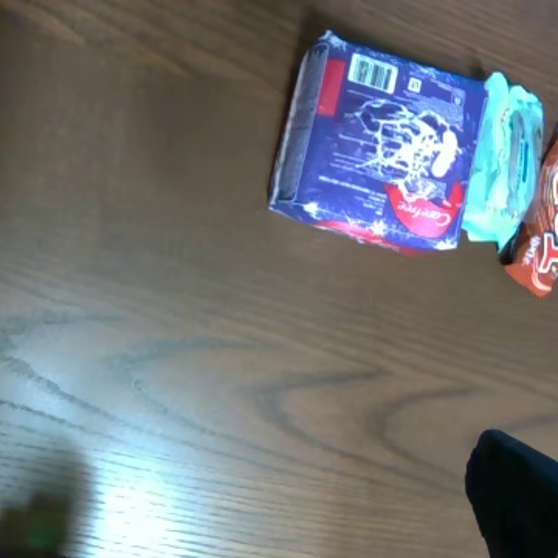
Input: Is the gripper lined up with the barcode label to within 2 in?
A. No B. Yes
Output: A
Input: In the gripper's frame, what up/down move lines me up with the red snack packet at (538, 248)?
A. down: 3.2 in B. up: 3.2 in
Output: A
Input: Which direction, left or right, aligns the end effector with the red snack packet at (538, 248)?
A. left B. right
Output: B
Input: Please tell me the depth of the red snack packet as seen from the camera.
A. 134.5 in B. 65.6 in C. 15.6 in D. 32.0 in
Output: C
